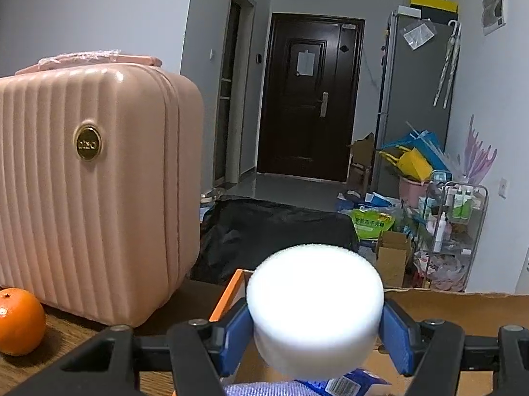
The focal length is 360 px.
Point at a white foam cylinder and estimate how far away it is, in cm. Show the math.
Location: (315, 299)
Opposite edges: (250, 312), (381, 312)
Size in pixels = 381 - 250 = 131 px
Physical size ≈ 5.1 cm
Distance = focal length * physical size / size in pixels = 360 * 5.1 / 131 = 14.0 cm
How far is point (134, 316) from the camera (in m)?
0.277
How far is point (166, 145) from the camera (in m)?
0.276
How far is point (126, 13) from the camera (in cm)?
213.9
